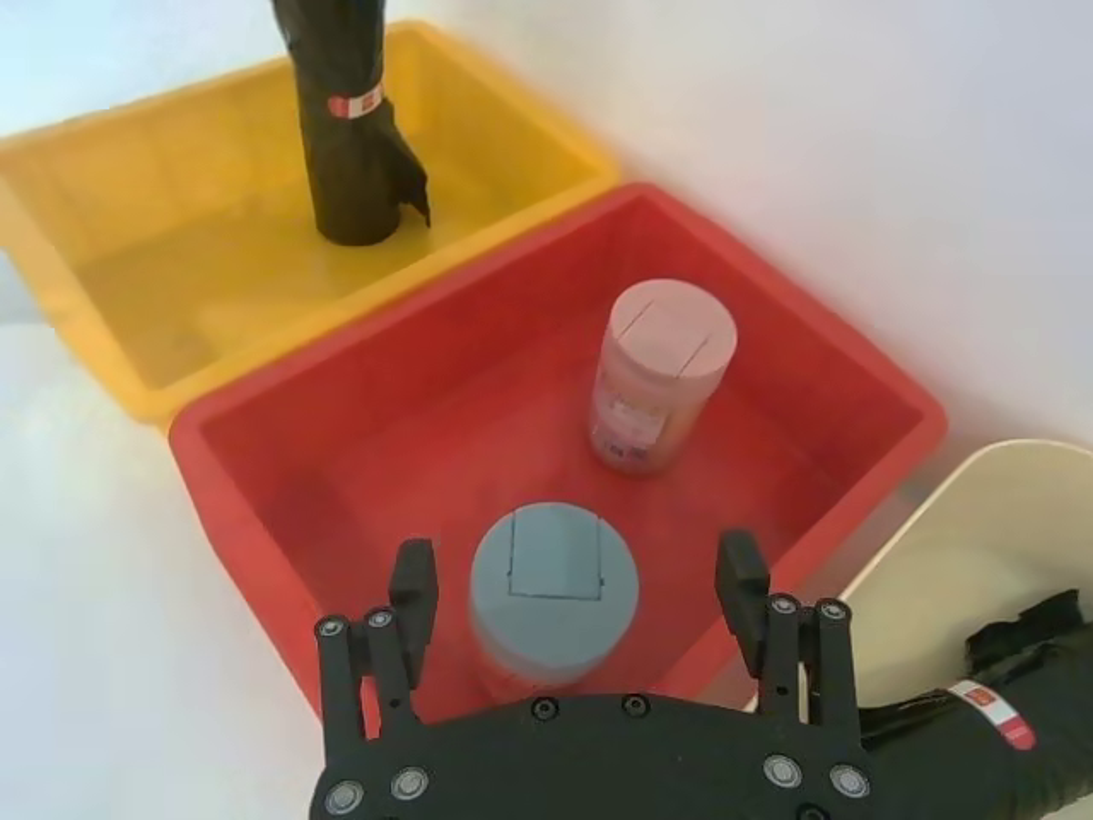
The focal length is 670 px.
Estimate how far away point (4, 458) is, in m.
0.288
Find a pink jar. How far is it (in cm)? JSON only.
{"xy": [658, 378], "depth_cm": 24.7}
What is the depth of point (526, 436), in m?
0.317
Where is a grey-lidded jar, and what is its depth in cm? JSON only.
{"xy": [550, 583], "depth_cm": 19.4}
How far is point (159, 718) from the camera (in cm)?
24.3
